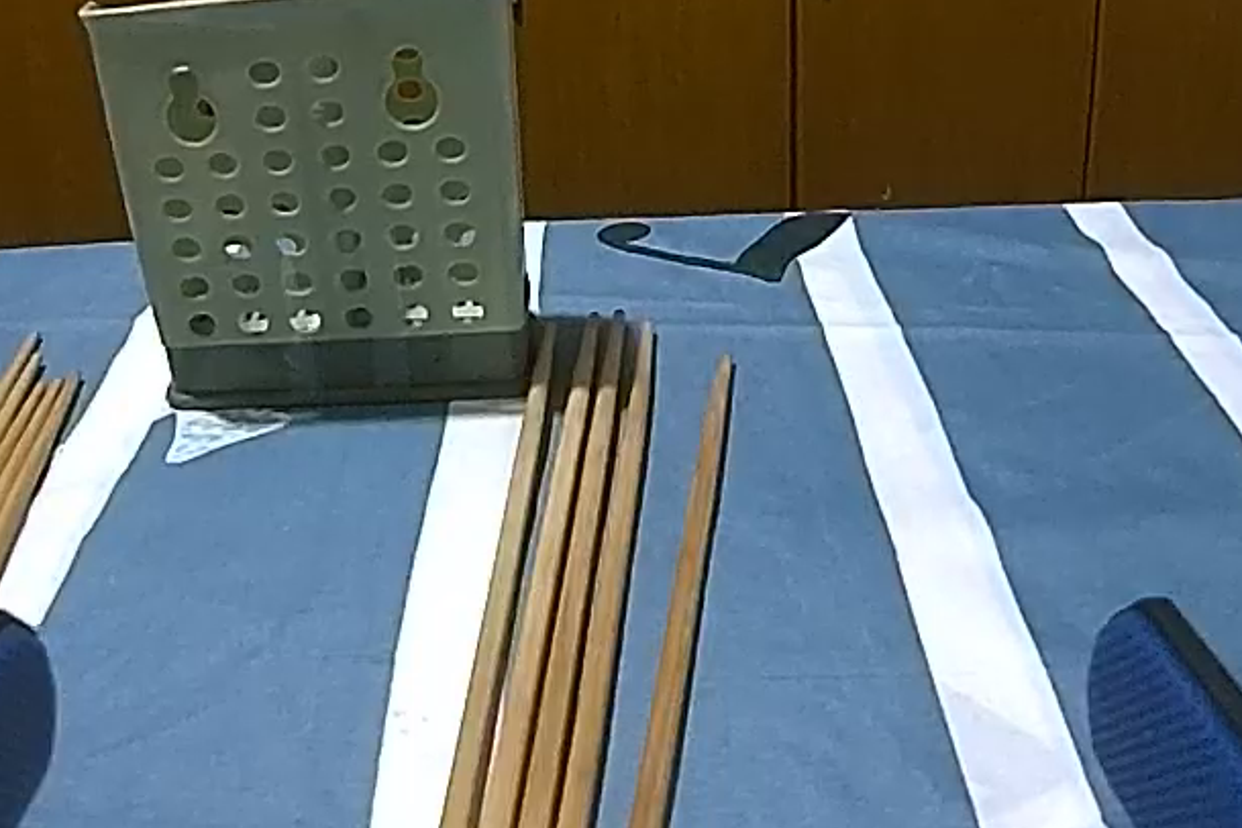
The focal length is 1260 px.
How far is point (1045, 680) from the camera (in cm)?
28.3
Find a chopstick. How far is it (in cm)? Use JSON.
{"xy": [637, 421], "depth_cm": 39.8}
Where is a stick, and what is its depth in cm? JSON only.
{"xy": [535, 410], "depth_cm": 40.1}
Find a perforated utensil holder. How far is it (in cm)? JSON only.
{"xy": [319, 135], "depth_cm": 38.0}
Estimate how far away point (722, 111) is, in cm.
161.2
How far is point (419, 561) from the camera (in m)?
0.344
